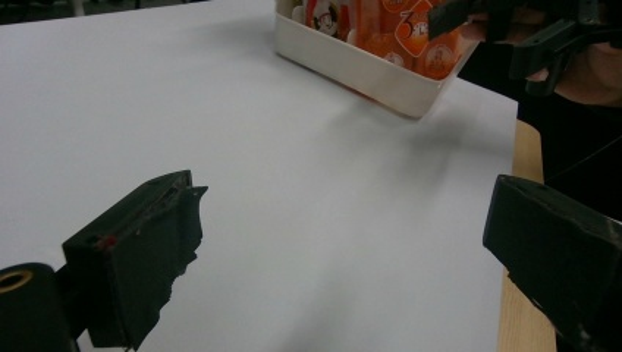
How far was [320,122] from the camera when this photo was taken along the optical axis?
314 mm

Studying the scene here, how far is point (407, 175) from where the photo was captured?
0.28 m

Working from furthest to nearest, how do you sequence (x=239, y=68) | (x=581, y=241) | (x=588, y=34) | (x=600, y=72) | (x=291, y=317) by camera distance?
(x=239, y=68) > (x=600, y=72) > (x=588, y=34) > (x=291, y=317) > (x=581, y=241)

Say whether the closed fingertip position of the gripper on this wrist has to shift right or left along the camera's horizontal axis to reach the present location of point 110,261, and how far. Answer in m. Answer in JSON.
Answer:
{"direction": "left", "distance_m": 0.047}

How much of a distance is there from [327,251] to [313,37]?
0.863 ft

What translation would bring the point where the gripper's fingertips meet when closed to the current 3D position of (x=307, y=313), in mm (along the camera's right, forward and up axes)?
(-12, 54, -66)

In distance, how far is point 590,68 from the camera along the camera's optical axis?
0.924 ft

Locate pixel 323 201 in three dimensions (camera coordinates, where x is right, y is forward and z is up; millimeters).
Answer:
(10, 232, -19)

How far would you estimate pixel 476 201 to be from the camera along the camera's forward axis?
277 mm

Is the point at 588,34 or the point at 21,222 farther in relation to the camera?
the point at 588,34

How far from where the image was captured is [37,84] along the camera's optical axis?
25.7cm

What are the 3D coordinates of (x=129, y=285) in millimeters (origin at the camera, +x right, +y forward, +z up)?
(-36, 63, -22)

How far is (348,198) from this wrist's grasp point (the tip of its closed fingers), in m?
0.13

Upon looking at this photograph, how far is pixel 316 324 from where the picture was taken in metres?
0.16

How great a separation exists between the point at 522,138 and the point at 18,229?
0.54m

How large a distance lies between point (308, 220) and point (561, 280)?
0.16 m

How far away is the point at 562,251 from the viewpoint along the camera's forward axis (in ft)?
0.22

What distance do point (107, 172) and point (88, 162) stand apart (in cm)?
1.7

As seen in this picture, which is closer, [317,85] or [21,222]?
[21,222]

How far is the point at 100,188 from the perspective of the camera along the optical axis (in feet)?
0.64

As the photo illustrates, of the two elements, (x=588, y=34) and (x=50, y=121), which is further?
(x=50, y=121)

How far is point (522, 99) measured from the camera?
1.750 ft

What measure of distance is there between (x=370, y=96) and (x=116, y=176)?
271 mm

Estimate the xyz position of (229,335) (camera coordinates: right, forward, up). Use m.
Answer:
(-0.038, 0.149, -0.075)

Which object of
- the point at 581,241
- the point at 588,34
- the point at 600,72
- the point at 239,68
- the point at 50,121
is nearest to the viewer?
the point at 581,241

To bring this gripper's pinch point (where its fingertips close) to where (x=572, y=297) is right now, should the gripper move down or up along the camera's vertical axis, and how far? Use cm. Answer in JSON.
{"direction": "down", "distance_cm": 1.8}

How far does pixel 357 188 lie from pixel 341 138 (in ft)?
0.22
